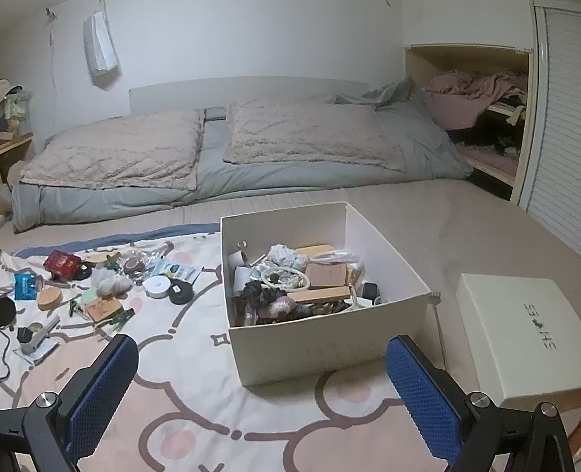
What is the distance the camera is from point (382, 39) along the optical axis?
49.06 inches

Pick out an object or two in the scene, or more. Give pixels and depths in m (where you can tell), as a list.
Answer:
- open box (308, 349): 0.339 m
- lid (529, 335)

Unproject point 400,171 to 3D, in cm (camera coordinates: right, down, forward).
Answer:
(42.7, -25.2, 106.3)

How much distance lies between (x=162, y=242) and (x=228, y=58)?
3.173 feet

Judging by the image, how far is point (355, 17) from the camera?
3.806ft

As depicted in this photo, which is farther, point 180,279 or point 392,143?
point 392,143

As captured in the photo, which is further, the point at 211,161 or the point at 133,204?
the point at 211,161

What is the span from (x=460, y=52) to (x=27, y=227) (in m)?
1.978

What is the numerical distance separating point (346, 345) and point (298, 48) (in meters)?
1.334

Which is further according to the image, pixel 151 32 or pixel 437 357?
pixel 151 32

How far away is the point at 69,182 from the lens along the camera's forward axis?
2.581ft

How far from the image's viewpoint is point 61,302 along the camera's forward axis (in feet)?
1.547

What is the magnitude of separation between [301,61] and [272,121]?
46.9cm

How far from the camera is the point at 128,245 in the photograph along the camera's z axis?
61.9 cm

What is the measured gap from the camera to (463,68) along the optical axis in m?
1.200

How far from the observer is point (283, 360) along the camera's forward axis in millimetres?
340

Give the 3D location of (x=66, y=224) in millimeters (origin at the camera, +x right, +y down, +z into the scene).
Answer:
(-772, -54, 798)

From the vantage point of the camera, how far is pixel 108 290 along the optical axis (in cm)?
47.1
